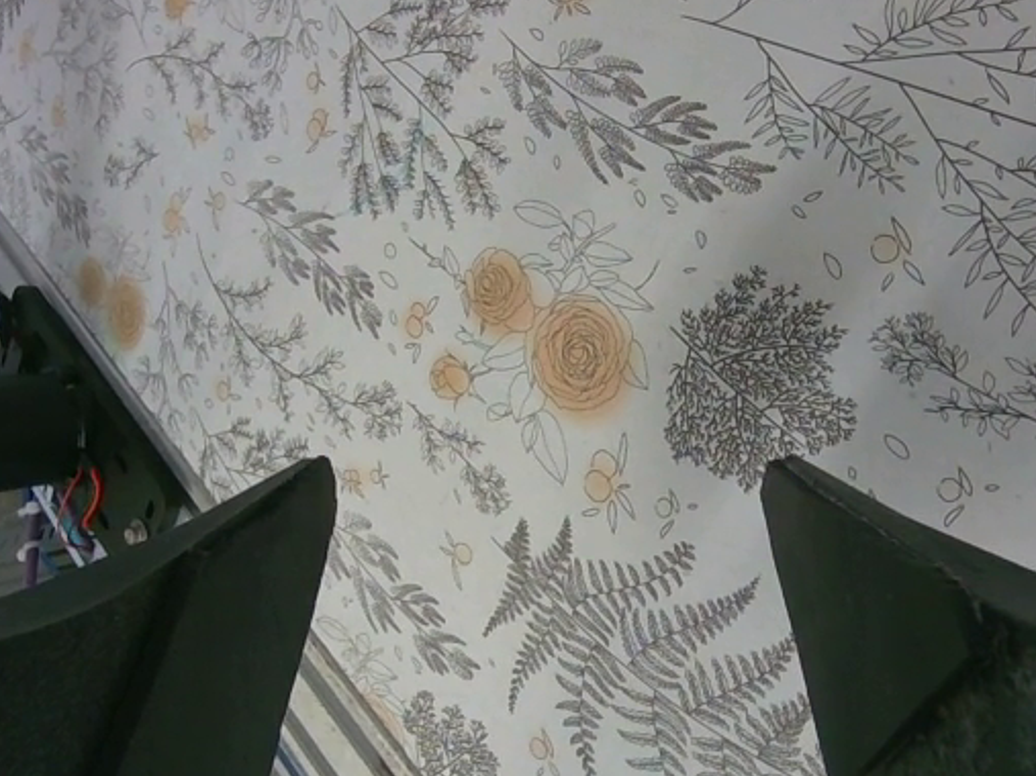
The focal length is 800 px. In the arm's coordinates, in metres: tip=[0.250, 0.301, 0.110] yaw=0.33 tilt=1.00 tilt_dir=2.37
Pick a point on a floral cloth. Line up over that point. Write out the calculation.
Floral cloth: at (556, 201)
Going straight down, the gripper lands at: (756, 428)
Gap right in the picture ≈ -0.069 m
Gap up in the picture ≈ 0.072 m
Picture right, in the arm's axes = (cos(yaw), sin(yaw)) = (cos(0.33), sin(0.33)) = (0.946, 0.324)
Picture up, in the arm's axes = (-sin(yaw), cos(yaw)) = (-0.324, 0.946)
Move = gap right × picture right + gap up × picture up = -0.069 × (0.946, 0.324) + 0.072 × (-0.324, 0.946) = (-0.089, 0.046) m
Target = tip + move = (0.250, 0.301) + (-0.089, 0.046) = (0.161, 0.347) m
Length of the move = √((-0.089)² + 0.046²) = 0.100 m
Lined up to begin with (within 0.02 m)? 0.100 ≥ 0.02, so no
